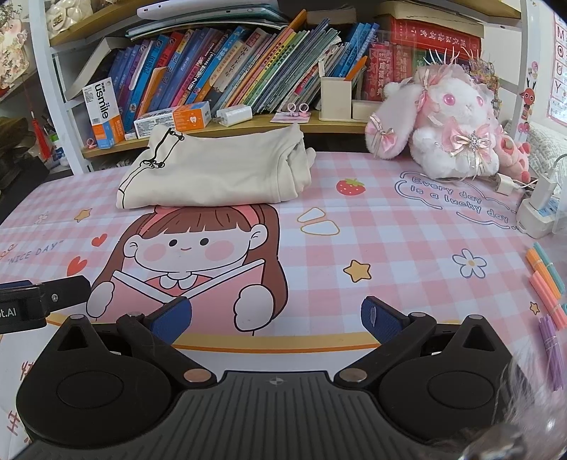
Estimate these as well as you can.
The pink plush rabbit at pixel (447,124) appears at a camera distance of 28.2 cm.
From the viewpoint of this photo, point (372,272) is 22.1 cm away.
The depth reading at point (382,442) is 3.4 cm.
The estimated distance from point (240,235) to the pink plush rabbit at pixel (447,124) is 31.1 cm.
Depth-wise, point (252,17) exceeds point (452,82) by 4.6 cm.
